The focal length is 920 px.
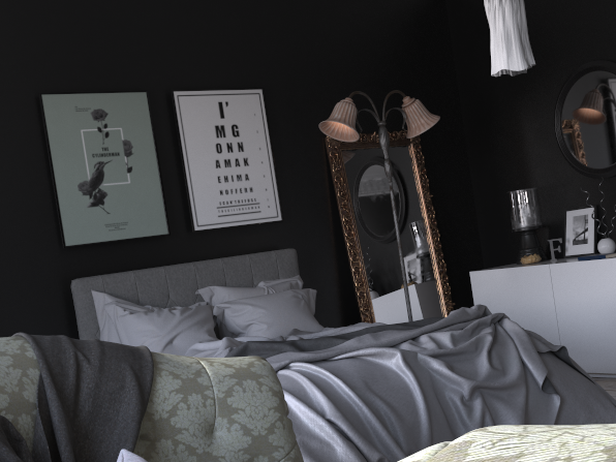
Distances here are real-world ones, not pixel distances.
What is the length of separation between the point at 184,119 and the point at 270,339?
2116mm

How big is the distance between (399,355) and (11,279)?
298cm

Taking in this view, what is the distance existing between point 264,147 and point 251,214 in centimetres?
55

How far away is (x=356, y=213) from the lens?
770 cm

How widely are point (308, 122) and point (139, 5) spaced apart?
161cm

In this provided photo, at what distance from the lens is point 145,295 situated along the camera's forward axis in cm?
658

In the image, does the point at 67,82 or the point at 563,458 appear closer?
the point at 563,458

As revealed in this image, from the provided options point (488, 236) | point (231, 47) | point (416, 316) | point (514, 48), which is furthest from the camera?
point (488, 236)

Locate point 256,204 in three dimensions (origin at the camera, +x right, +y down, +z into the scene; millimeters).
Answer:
(-397, -208, 7256)

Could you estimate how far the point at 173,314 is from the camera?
6191 mm

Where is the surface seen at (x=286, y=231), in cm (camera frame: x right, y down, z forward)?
(-17, 0, 743)

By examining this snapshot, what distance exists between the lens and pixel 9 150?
20.9 ft

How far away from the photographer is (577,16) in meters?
7.26

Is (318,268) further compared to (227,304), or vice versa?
(318,268)

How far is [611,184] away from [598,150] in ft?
0.95

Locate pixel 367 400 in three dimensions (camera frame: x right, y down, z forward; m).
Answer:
(0.29, 0.82, 4.36)

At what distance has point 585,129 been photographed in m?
7.26

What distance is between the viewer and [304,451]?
13.2 feet

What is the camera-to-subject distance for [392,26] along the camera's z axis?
8198mm

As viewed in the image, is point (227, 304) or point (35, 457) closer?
point (35, 457)

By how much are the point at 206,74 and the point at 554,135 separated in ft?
9.50

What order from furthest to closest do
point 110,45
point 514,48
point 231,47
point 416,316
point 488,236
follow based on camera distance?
point 488,236, point 416,316, point 231,47, point 110,45, point 514,48

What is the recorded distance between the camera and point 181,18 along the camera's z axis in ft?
23.4
